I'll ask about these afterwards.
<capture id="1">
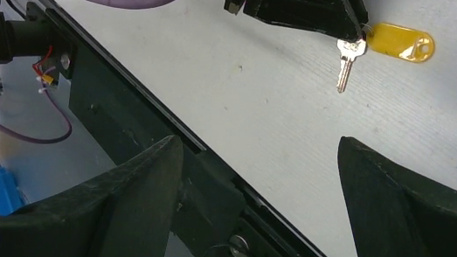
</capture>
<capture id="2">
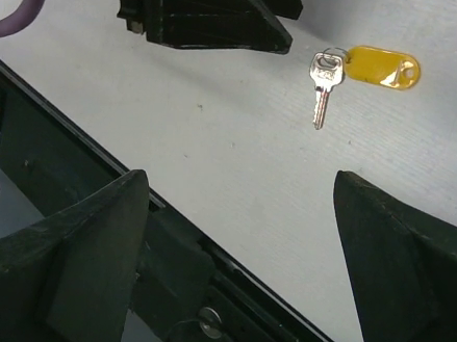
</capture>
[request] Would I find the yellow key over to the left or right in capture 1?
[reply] right
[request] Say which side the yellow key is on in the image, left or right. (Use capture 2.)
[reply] right
